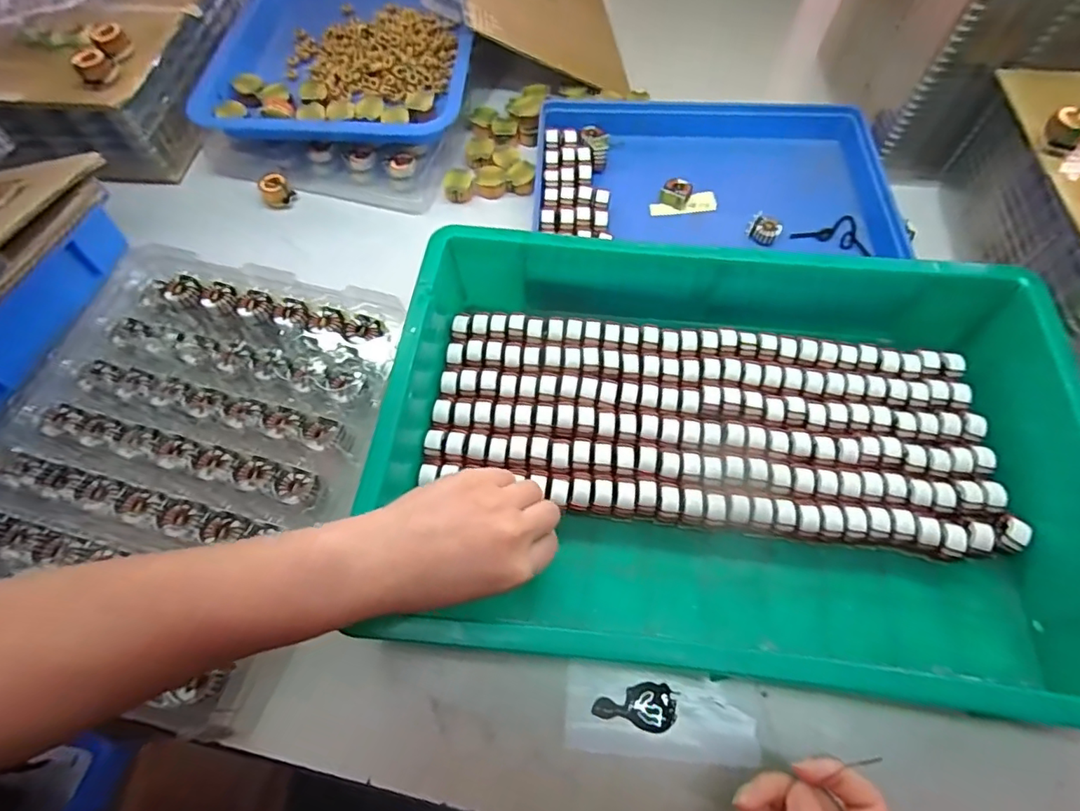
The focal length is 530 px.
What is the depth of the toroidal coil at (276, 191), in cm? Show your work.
Opposite edges: (259, 191), (295, 191)
Physical size ≈ 3.5 cm
Size in the image = 295 - 259 = 36 px
Depth = focal length * physical size / size in the image = 530 * 3.5 / 36 = 51.5 cm
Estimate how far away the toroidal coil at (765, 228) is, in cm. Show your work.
Opposite edges: (750, 222), (778, 239)
Physical size ≈ 2.9 cm
Size in the image = sqrt((778 - 750)^2 + (239 - 222)^2) = 33 px
Depth = focal length * physical size / size in the image = 530 * 2.9 / 33 = 46.6 cm
